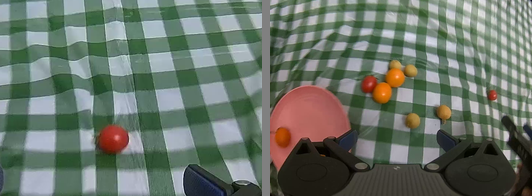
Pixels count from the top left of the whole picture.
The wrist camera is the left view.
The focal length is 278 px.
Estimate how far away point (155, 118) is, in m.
0.33
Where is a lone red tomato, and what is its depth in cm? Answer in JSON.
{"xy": [113, 139], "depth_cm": 29.0}
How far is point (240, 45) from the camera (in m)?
0.36
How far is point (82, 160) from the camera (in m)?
0.29
